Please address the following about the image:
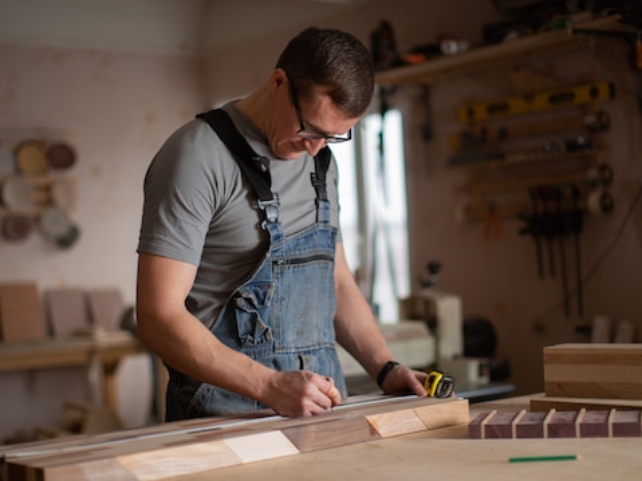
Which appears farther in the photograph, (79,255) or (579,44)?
(79,255)

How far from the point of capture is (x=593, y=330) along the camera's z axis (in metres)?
4.81

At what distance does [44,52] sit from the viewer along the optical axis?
6.77 m

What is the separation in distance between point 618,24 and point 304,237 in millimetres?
2639

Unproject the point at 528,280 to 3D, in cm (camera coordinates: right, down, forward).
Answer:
(110, 21, 520)

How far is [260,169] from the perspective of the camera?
88.2 inches

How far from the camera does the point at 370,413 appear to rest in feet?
6.42

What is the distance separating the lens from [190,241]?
2062 mm

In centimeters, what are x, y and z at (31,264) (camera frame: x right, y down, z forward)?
(-198, 17, 664)

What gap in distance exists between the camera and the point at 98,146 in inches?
275

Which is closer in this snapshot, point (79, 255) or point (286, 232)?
point (286, 232)

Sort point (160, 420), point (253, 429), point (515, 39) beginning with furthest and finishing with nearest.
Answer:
point (160, 420) → point (515, 39) → point (253, 429)

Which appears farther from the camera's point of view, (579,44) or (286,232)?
(579,44)

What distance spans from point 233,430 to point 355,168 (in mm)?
4680

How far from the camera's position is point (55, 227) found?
22.0 feet

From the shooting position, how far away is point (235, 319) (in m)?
2.20

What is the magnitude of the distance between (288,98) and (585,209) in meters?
3.04

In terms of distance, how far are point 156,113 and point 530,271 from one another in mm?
3322

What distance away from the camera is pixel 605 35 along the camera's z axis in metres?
4.50

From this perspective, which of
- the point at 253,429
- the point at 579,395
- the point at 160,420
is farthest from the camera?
the point at 160,420

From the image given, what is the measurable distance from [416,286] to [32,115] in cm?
291

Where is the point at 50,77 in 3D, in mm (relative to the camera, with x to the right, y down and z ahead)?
(-1893, -1144, 6786)

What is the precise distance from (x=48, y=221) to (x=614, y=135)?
151 inches
